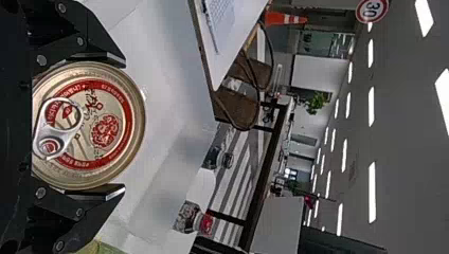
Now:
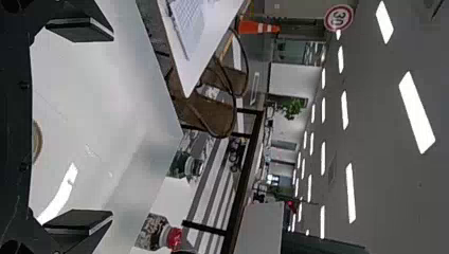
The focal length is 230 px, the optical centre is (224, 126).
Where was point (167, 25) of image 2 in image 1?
[201, 21]
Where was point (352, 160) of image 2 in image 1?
[375, 159]
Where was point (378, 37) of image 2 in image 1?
[416, 31]
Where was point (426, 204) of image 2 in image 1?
out of view
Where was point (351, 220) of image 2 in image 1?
[370, 220]
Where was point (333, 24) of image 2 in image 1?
[364, 16]
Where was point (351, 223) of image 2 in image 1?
[370, 223]
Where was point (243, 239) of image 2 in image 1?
[261, 230]
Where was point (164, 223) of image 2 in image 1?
[198, 210]
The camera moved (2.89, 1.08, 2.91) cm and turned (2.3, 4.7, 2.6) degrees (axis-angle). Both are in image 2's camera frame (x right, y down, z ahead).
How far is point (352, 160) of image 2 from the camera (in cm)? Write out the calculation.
In image 1: (375, 159)
Lens distortion: small
With the camera's turn undone = (375, 159) rotated by (-2.3, -4.7, -2.6) degrees = (352, 160)
Shift in x = 352 - 352 = 0 px, too small to triangulate
Depth by eye ≈ 520.2 cm
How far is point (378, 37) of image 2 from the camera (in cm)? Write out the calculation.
In image 1: (416, 31)
Lens distortion: small
With the camera's turn undone = (416, 31) rotated by (-2.3, -4.7, -2.6) degrees = (380, 39)
Shift in x = 380 - 378 = 2 px, too small to triangulate
Depth by eye ≈ 474.2 cm
